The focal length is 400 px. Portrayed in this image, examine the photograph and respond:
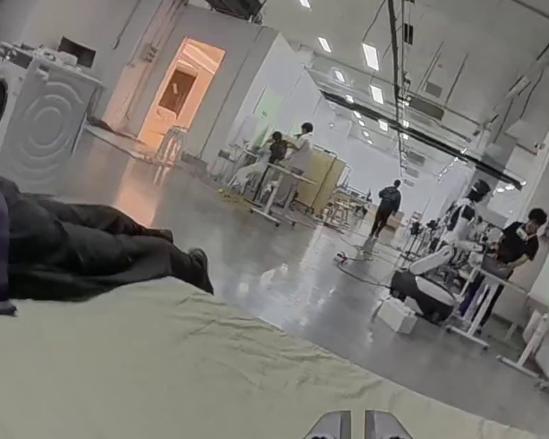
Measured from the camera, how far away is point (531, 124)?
20.247 ft

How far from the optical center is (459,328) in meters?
3.87

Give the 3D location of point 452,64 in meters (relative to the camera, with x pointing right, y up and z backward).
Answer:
(3.486, 3.228, -7.196)

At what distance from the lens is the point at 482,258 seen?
3679 mm

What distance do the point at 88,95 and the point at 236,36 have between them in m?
5.49

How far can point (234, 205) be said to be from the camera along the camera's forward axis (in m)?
5.80

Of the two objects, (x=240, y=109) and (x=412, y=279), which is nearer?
(x=412, y=279)

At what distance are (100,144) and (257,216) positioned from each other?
2641mm

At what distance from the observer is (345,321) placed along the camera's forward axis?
2899 millimetres

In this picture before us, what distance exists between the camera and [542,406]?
95.96 inches

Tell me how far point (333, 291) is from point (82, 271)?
3.01 metres

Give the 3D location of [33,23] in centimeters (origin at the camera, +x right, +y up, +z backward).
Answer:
(-419.0, 324.2, -558.2)

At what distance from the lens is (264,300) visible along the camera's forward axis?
273.4 centimetres

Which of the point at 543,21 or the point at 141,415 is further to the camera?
the point at 543,21

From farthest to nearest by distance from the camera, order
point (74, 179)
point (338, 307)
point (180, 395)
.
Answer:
point (74, 179), point (338, 307), point (180, 395)

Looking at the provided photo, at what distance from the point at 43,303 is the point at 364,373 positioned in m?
0.74

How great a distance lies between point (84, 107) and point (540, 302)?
163.91 inches

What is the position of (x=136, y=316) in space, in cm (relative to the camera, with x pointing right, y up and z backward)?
(-28.4, -18.9, -77.4)

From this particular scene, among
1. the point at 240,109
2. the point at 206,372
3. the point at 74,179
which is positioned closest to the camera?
the point at 206,372

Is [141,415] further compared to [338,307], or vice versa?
[338,307]

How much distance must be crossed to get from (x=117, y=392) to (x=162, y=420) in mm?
79

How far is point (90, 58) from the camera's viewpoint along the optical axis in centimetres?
677.4

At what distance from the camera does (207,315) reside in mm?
921
